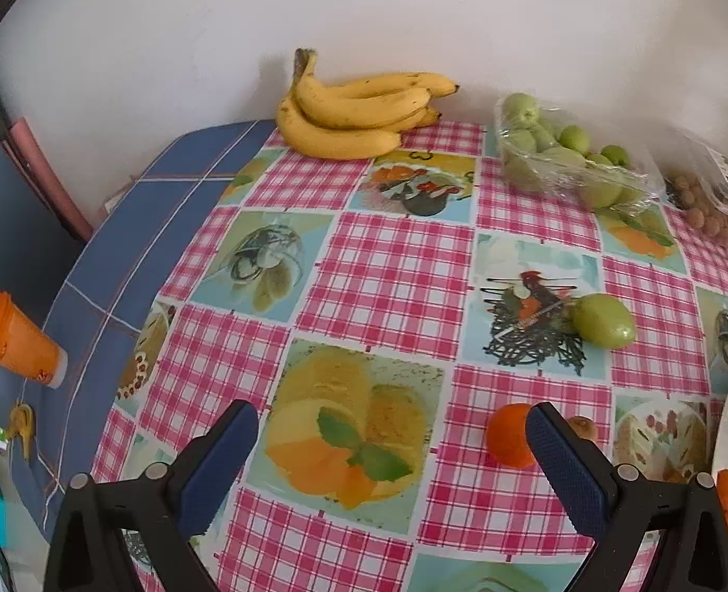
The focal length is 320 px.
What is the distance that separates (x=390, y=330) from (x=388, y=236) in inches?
3.56

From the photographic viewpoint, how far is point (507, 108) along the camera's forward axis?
0.931 feet

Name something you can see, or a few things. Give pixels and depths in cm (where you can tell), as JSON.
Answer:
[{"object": "orange cup", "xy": [17, 342]}, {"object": "brown fruit", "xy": [583, 426], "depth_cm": 15.3}]

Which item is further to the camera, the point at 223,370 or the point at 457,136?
the point at 457,136

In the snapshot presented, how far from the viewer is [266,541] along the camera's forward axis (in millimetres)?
164

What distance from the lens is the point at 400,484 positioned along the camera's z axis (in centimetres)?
17.7

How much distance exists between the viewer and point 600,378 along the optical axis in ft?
0.61

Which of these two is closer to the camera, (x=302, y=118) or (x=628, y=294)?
(x=628, y=294)

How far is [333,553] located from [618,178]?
1.249 feet

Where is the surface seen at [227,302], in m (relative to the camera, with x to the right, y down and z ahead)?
(-0.123, 0.005, 0.271)

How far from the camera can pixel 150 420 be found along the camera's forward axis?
0.727ft

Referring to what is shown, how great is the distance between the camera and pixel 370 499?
17.4 cm

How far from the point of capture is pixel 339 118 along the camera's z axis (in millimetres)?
324

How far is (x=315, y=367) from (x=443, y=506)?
0.13m

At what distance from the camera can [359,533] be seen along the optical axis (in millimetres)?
162

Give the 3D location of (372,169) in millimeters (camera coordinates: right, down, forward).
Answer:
(8, -140, 340)

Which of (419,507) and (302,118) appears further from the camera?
(302,118)

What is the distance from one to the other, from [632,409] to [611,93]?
0.37 metres
